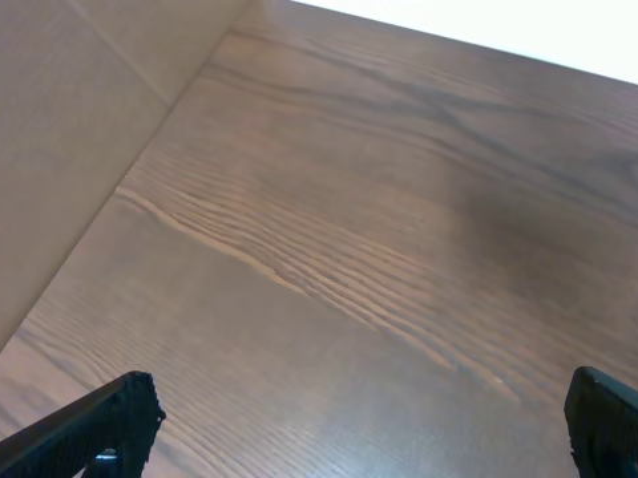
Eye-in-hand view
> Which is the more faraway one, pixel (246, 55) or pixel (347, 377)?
Pixel (246, 55), I'd say.
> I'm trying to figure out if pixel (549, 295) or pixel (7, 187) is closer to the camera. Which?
Going with pixel (549, 295).
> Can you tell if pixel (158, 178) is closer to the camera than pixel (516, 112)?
No.
